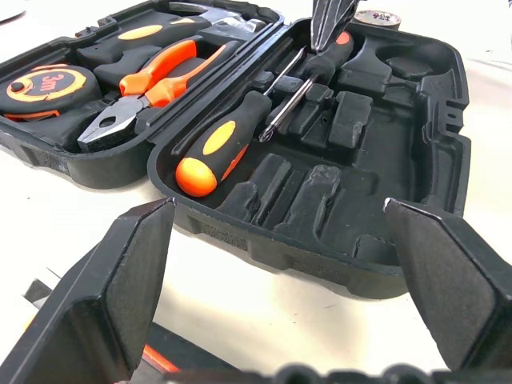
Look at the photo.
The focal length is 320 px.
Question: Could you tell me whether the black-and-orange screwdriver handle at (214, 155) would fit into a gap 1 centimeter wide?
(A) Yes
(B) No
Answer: B

